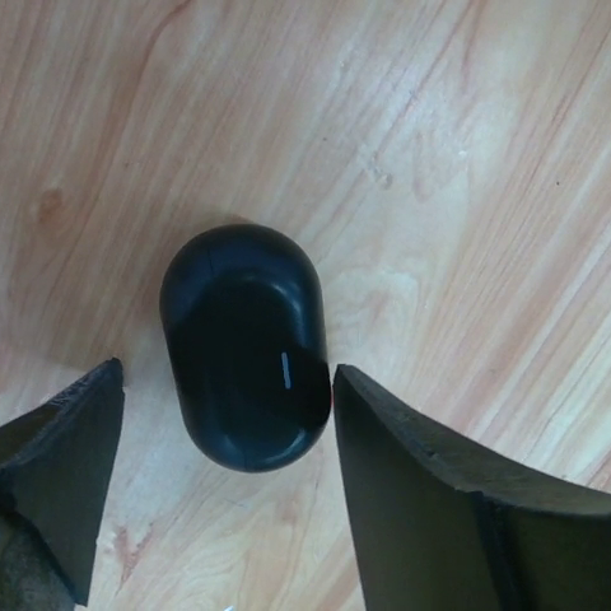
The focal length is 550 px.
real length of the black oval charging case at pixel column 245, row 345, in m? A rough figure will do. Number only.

0.06

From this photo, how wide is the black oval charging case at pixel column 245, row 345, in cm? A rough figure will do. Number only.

4

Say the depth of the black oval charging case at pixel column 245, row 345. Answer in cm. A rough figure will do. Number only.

13

